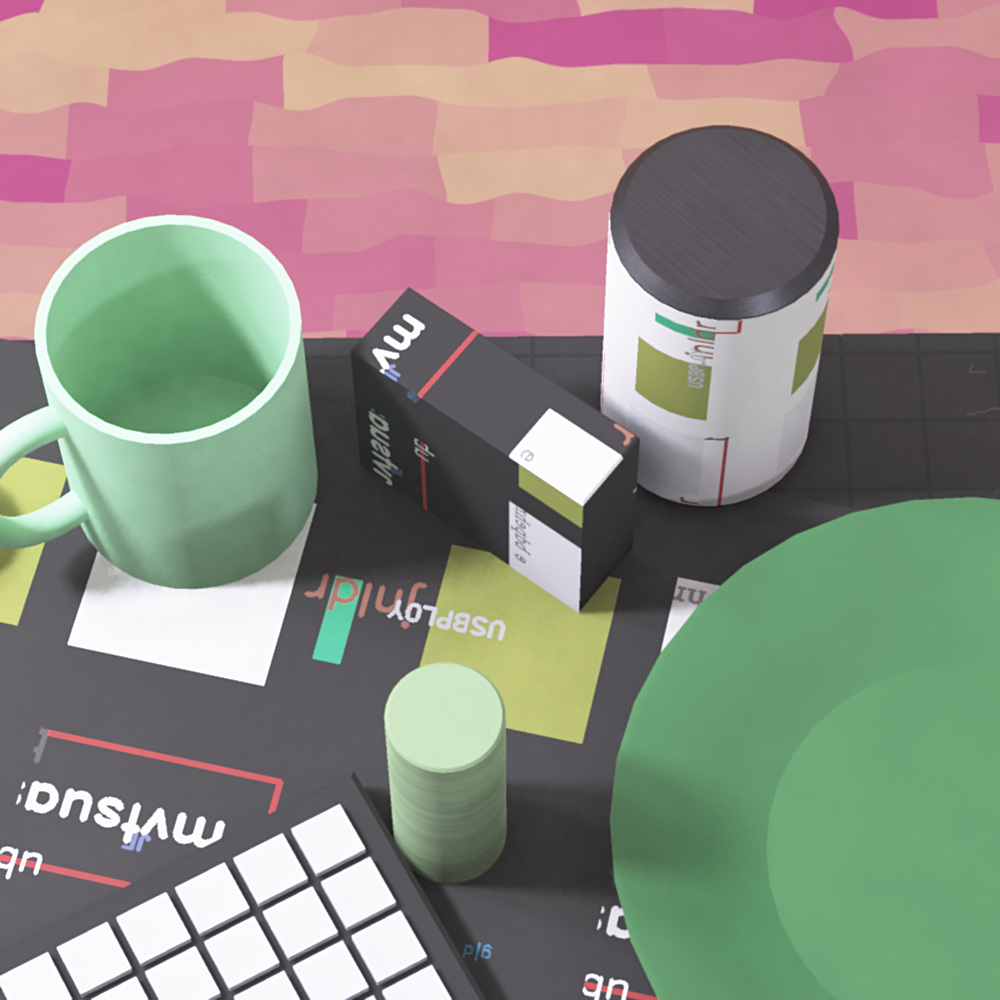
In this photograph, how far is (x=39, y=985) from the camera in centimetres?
95.8

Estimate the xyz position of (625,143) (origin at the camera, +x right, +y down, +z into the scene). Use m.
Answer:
(0.072, -0.205, 1.917)

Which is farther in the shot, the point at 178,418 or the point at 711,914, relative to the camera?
the point at 178,418

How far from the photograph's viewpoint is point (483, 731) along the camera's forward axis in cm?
92.1

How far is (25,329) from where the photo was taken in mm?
1861

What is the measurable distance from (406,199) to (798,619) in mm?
921

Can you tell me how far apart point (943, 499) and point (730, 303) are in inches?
4.74

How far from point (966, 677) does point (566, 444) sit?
14.7 centimetres

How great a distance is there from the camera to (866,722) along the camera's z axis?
3.313ft

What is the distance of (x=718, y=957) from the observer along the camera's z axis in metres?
0.964

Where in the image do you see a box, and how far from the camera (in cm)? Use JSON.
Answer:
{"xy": [495, 448], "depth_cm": 97.8}

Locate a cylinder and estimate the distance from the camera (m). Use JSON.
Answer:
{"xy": [447, 771], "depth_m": 0.916}

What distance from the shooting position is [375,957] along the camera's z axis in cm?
96.1

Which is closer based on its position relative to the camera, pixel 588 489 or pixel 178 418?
pixel 588 489

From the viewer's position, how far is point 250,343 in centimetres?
103.9

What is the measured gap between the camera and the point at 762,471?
1033 millimetres

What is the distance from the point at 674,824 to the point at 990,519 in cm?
13.9

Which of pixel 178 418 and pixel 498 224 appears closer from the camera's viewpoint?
pixel 178 418

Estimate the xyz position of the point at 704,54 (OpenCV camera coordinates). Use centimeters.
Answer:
(11.9, -26.0, 194.6)
